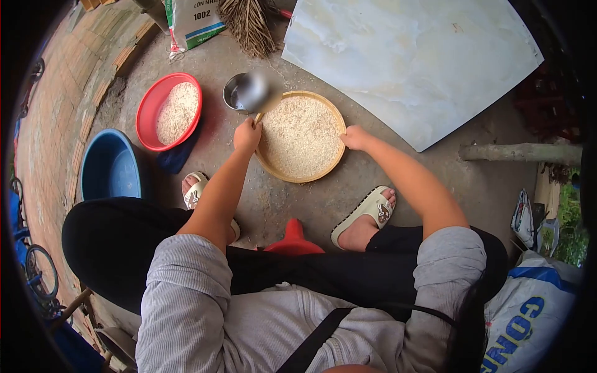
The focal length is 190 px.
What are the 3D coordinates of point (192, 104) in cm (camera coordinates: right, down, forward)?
(-34.2, -25.2, 48.6)

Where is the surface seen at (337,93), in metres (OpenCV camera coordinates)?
(0.114, -0.300, 0.572)

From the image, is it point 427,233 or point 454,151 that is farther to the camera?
point 454,151

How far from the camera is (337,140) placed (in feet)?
1.793

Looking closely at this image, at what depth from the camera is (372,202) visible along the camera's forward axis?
1.842 ft

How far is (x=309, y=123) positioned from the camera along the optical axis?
540mm

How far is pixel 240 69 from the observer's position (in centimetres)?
53.4

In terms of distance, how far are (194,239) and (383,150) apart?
368mm

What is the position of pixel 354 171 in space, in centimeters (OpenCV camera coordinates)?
(16.7, -4.4, 60.3)

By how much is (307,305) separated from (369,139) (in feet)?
1.164

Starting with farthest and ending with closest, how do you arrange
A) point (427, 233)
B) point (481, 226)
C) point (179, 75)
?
point (481, 226) → point (179, 75) → point (427, 233)

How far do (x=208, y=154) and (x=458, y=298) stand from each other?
0.670m

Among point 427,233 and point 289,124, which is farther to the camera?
point 289,124

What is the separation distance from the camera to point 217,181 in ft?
1.031

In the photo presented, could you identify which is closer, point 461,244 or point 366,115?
point 461,244

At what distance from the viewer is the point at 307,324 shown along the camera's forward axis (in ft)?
0.625

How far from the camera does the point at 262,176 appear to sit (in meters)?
0.580

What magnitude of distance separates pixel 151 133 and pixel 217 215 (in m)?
0.484

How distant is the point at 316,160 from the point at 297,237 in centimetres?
22.4

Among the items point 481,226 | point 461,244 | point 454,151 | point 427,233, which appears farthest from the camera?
point 481,226

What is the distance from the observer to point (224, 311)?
177 millimetres

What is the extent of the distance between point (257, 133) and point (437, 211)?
1.449 ft

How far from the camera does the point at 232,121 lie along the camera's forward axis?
0.556m
